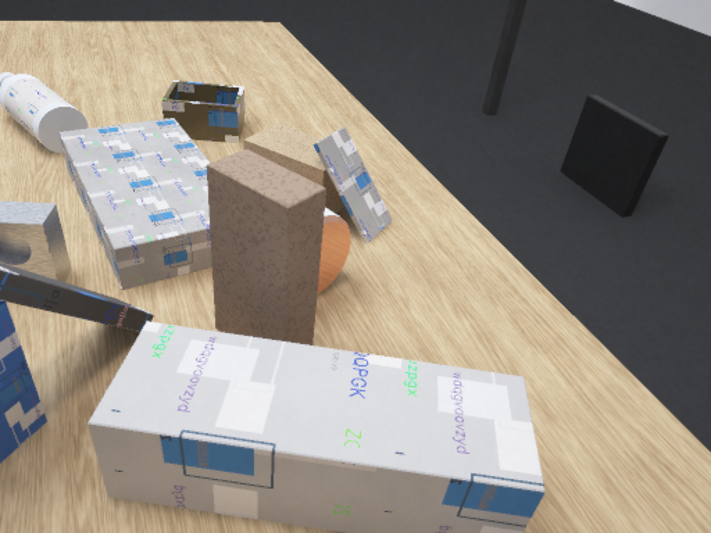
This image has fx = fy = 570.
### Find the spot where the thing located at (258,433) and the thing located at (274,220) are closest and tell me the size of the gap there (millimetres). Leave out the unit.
35

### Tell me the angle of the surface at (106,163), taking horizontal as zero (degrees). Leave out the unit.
0

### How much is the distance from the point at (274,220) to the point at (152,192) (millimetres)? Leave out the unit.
240

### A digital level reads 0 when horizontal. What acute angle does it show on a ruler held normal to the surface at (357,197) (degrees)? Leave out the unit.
39

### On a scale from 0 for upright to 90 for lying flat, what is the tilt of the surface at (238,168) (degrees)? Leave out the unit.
90

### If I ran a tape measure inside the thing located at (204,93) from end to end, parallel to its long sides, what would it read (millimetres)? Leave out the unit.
84

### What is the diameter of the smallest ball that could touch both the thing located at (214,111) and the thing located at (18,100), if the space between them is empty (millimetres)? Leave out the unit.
90

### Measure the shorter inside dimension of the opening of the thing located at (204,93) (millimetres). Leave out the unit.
62

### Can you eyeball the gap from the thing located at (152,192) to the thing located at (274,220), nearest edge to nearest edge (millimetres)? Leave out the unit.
67

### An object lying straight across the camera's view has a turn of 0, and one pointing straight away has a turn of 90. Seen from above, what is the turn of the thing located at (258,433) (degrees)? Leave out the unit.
6

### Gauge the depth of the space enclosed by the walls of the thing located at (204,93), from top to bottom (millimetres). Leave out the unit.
45

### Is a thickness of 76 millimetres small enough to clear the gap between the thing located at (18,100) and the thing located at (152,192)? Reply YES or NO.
NO

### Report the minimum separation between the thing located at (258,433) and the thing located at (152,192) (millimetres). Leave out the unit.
127

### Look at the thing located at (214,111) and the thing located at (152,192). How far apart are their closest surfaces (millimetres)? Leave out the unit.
39

